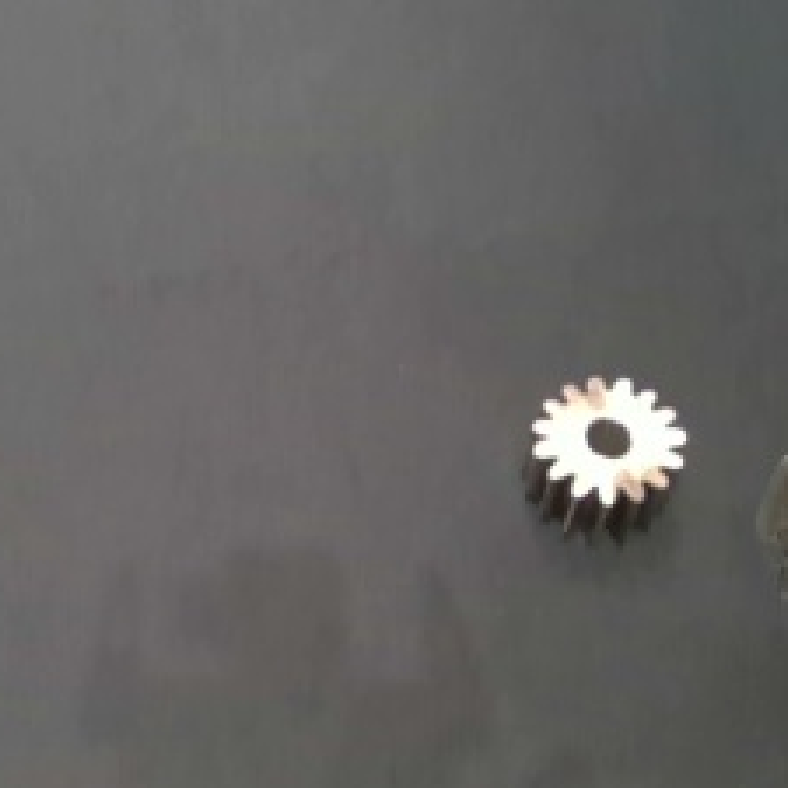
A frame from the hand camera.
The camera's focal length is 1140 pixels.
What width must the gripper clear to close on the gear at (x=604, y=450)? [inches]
1.9 inches
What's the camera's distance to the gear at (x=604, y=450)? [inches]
15.7 inches
